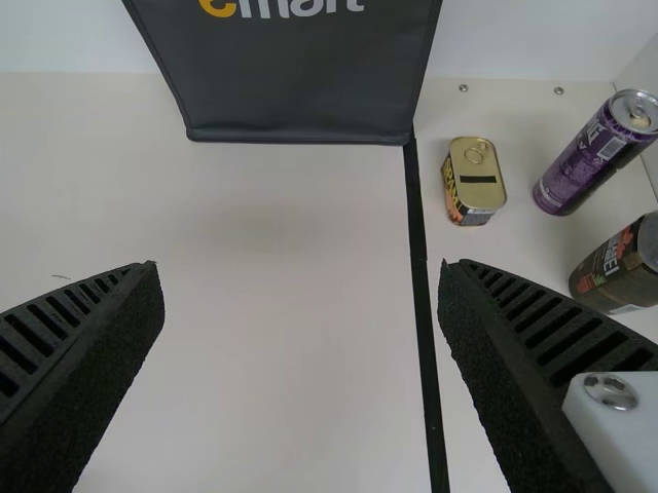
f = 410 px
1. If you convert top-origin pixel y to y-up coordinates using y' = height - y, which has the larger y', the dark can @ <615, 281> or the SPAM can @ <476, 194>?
the SPAM can
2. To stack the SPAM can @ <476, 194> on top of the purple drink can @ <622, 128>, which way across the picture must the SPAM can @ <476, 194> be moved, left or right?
right
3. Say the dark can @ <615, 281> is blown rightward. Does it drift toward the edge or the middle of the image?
the edge
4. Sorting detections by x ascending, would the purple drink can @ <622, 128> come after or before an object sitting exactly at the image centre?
after
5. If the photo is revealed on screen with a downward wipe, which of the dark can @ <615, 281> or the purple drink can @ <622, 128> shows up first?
the purple drink can
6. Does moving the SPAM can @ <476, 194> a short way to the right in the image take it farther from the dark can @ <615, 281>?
no
